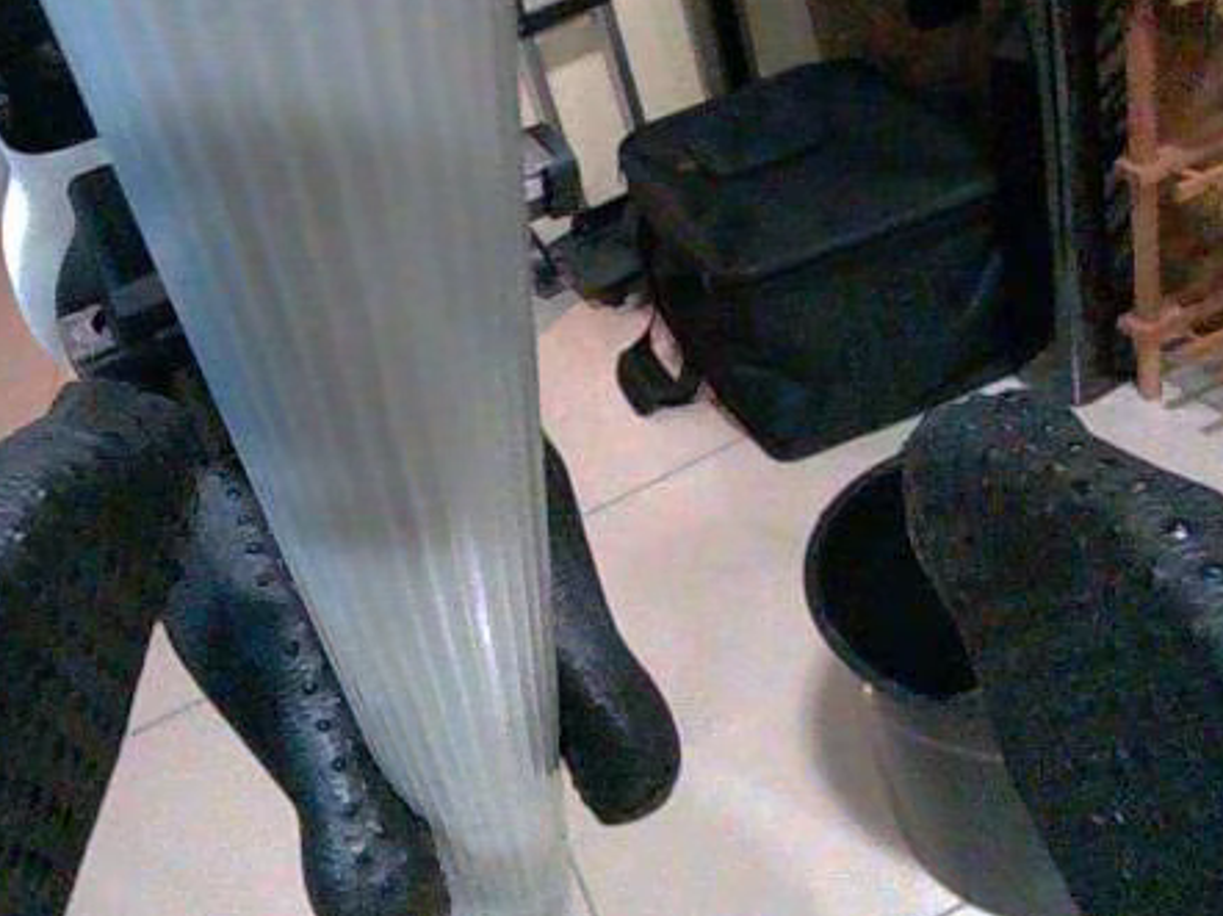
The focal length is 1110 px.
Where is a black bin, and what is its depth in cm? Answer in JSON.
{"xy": [933, 740], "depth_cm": 71.3}
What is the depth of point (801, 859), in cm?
88.1
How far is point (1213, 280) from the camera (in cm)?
108.0
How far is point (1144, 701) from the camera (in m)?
0.07
